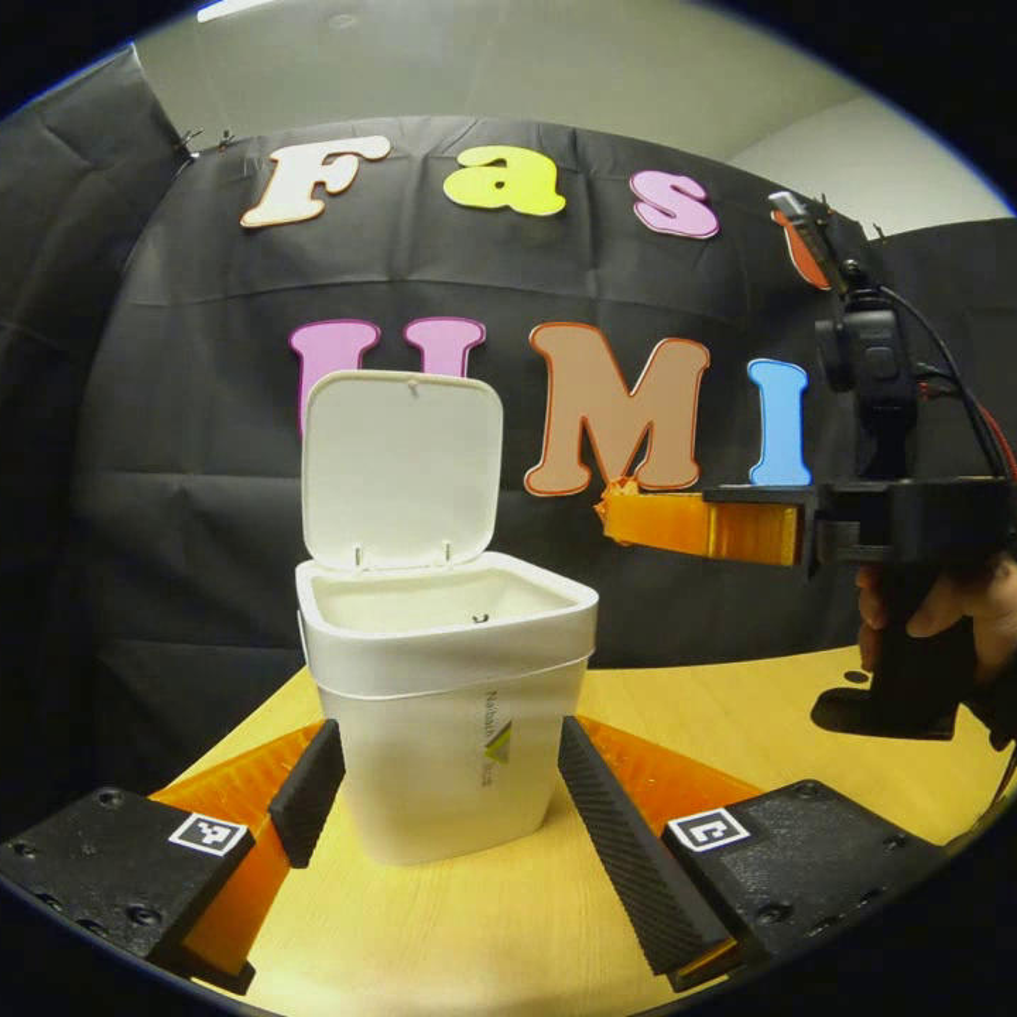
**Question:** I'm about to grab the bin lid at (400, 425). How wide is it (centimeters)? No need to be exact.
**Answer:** 19 cm

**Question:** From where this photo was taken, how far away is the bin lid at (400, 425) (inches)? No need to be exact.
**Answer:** 15 in

